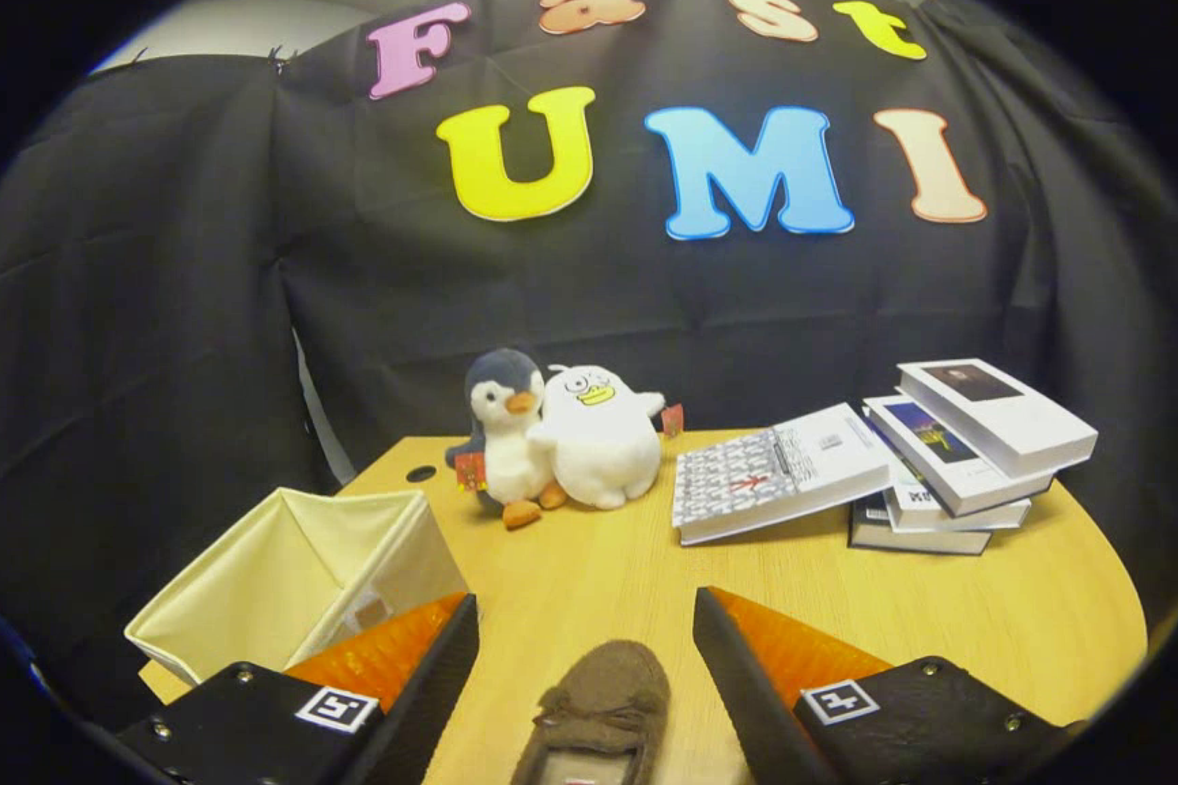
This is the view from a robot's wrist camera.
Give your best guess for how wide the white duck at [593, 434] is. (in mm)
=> 161 millimeters.
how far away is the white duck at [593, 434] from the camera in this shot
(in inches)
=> 21.1 inches.
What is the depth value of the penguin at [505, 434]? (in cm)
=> 54.8 centimeters.
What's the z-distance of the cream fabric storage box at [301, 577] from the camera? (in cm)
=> 38.8 centimeters.
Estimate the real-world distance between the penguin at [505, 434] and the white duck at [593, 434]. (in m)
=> 0.110 meters.
